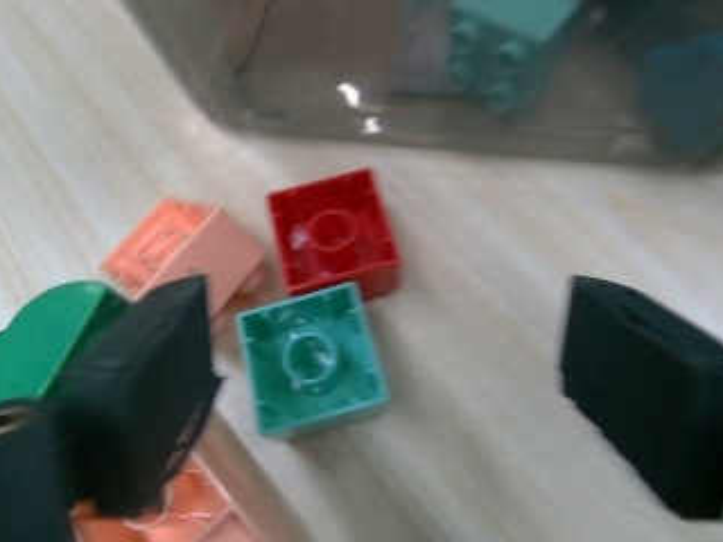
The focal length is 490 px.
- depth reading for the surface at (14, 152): 18.5 centimetres
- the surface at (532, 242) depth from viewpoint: 15.6 centimetres
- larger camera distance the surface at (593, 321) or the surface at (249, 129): the surface at (249, 129)
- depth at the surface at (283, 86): 18.5 centimetres
